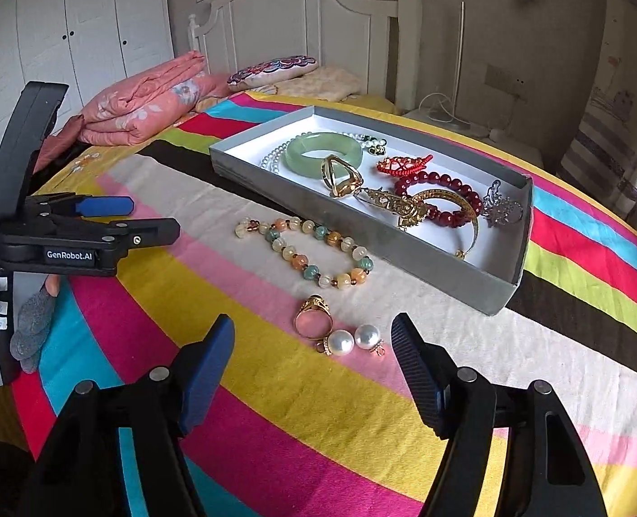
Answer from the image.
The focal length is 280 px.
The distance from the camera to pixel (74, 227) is 11 centimetres.
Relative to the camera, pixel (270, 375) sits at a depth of 13 centimetres.
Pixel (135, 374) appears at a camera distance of 13 centimetres.
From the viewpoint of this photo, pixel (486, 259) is 18 centimetres away.
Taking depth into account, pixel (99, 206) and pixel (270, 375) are 21 centimetres apart.
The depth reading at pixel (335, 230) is 20 centimetres.
